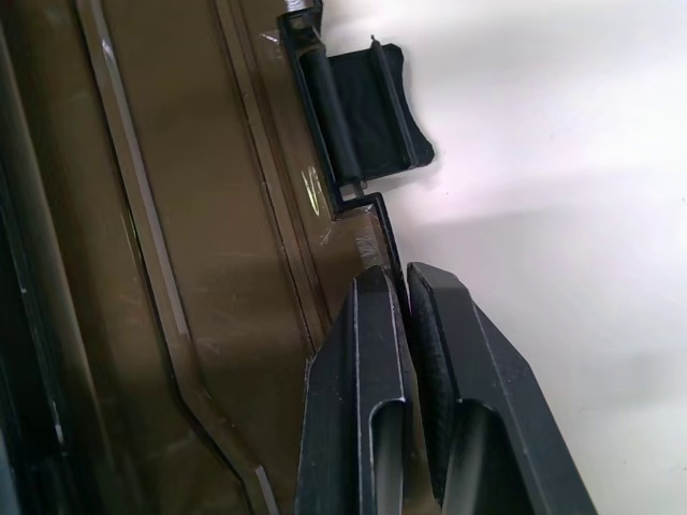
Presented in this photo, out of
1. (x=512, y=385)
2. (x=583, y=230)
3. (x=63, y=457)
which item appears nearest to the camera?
(x=512, y=385)

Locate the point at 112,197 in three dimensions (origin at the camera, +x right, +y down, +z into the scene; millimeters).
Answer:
(-52, -14, 97)

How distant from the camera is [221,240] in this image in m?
0.099

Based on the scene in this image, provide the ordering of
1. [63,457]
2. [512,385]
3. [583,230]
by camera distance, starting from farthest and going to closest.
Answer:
[583,230] → [63,457] → [512,385]

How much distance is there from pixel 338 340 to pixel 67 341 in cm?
6.1

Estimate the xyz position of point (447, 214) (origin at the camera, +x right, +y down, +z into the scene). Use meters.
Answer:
(0.030, -0.012, 0.118)

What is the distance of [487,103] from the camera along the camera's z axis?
121mm

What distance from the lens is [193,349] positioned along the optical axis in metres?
0.095

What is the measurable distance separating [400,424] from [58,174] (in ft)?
0.303

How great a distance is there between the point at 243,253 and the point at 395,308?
40 mm

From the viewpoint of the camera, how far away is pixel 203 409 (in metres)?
0.093

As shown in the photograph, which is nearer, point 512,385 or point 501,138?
point 512,385

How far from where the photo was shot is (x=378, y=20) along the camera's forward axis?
0.123 metres

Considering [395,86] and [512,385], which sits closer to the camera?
[512,385]

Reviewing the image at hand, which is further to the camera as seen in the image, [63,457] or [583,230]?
[583,230]

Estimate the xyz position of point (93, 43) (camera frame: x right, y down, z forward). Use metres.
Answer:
(-0.059, -0.052, 0.101)

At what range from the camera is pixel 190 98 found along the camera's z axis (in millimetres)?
102

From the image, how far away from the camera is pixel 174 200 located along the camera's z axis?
9.9 cm

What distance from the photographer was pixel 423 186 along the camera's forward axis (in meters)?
0.119

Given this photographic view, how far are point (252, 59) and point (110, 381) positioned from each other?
82 mm

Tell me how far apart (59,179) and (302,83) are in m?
0.061

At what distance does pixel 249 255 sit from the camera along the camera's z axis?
9.9cm

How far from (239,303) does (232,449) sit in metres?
0.032
